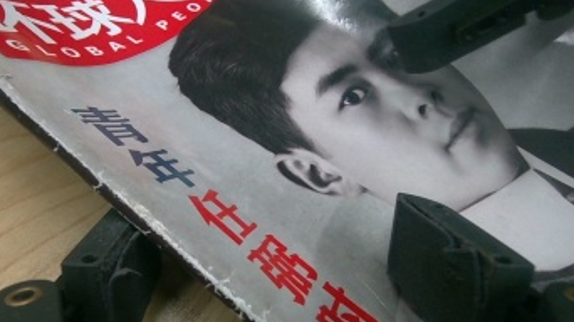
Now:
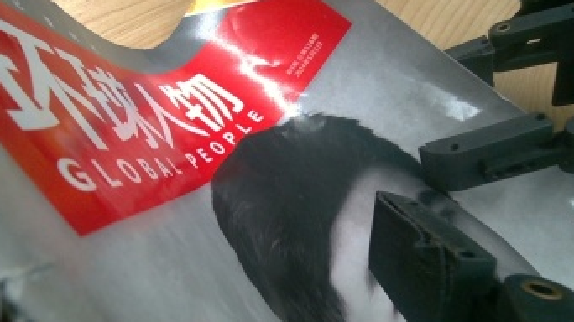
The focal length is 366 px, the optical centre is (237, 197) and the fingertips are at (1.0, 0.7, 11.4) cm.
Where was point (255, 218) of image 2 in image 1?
[216, 51]
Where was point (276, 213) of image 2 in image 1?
[239, 46]
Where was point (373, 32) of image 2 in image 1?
out of view
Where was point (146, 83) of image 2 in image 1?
out of view
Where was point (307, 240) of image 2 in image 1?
[266, 62]
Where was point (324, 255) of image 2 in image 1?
[280, 72]
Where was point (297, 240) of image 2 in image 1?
[255, 63]
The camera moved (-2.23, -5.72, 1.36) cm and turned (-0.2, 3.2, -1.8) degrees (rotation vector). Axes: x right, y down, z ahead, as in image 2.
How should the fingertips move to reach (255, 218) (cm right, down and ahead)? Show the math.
Same point in image 1: (216, 51)
Lens distortion: small
With the camera's turn undone = (216, 51) rotated by (0.2, -3.2, 1.8) degrees = (200, 48)
Parallax in y = 48 - 218 = -170 px
Pixels from centre = 48 - 197 = -149 px
Depth = (focal length * move down - pixels from centre * move ahead) / parallax = (366 * (-5.72) - (-149) * 1.36) / (-170) = (-2093.52 - (-202.64)) / (-170) = -1890.88 / (-170) = 11.1 cm
Right of the camera = (x - centre x) * depth / focal length = (255 - 237) * 11.1 / 366 = 0.5 cm
Down from the camera = (y - centre y) * depth / focal length = (218 - 197) * 11.1 / 366 = 0.6 cm
From the fingertips = (right, down, depth) - fingertips = (0.5, 0.6, 11.1) - (1.0, 0.7, 11.4) = (-0.5, -0.1, -0.3) cm
Between the fingers? yes
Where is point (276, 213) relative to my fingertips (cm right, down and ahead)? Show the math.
Same point in image 1: (239, 46)
Lens distortion: small
With the camera's turn undone = (239, 46) rotated by (0.2, -3.2, 1.8) degrees = (223, 44)
Parallax in y = 44 - 213 = -169 px
Pixels from centre = 44 - 197 = -153 px
Depth = (focal length * move down - pixels from centre * move ahead) / parallax = (366 * (-5.72) - (-153) * 1.36) / (-169) = (-2093.52 - (-208.08)) / (-169) = -1885.44 / (-169) = 11.2 cm
Right of the camera = (x - centre x) * depth / focal length = (276 - 237) * 11.2 / 366 = 1.2 cm
Down from the camera = (y - centre y) * depth / focal length = (213 - 197) * 11.2 / 366 = 0.5 cm
From the fingertips = (right, down, depth) - fingertips = (1.2, 0.5, 11.2) - (1.0, 0.7, 11.4) = (0.2, -0.2, -0.2) cm
Between the fingers? yes
